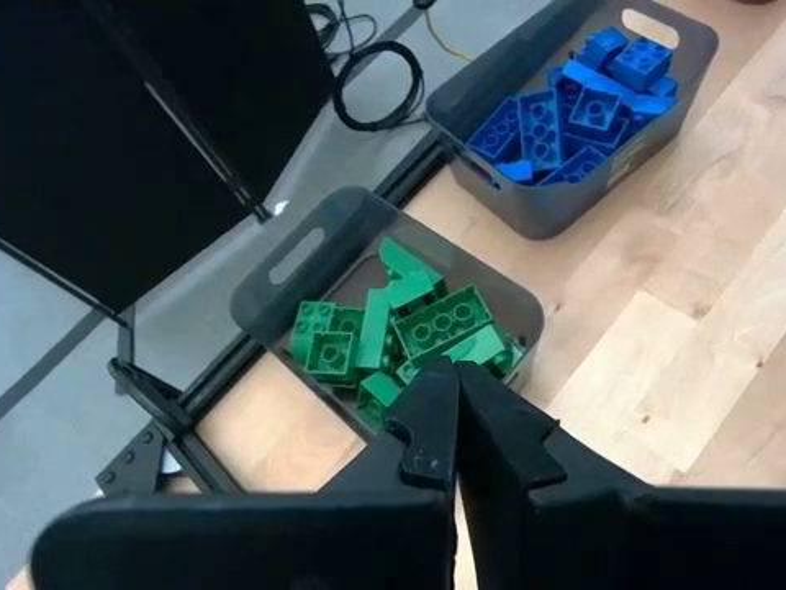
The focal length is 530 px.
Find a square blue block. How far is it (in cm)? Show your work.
Pixel: (537, 104)
Endpoints: (537, 91), (543, 170)
Size in pixels = sqrt((543 - 537)^2 + (170 - 91)^2) = 79 px
Real size ≈ 6.6 cm
Depth = focal length * real size / size in pixels = 530 * 6.6 / 79 = 44.3 cm
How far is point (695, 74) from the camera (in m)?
0.408
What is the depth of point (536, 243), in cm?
43.9
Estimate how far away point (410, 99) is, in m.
1.674
